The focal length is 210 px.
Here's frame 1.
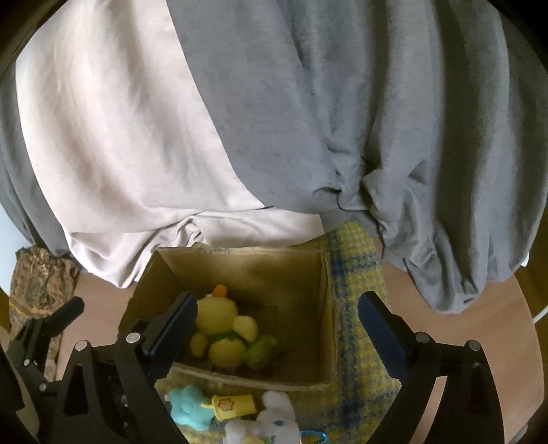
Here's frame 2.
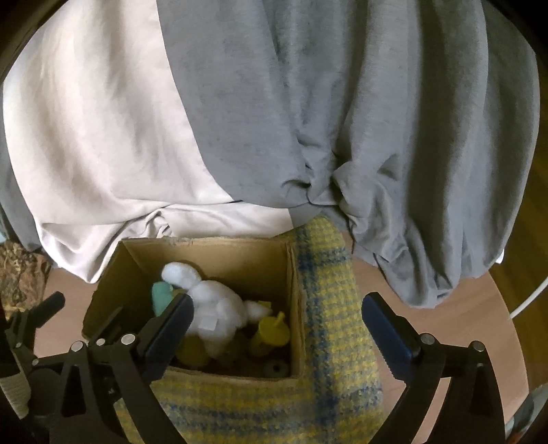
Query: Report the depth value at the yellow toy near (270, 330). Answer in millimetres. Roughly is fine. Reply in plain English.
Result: It's roughly 238 mm from the lens.
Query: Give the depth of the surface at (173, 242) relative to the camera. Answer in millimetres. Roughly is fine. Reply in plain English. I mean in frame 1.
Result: It's roughly 441 mm from the lens.
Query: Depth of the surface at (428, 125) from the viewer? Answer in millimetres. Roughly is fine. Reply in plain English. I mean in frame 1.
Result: About 193 mm.
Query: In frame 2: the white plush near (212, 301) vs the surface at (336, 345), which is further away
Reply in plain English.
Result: I'd go with the surface at (336, 345).
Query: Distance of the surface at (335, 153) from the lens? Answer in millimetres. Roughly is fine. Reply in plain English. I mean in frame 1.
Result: Looks like 303 mm.
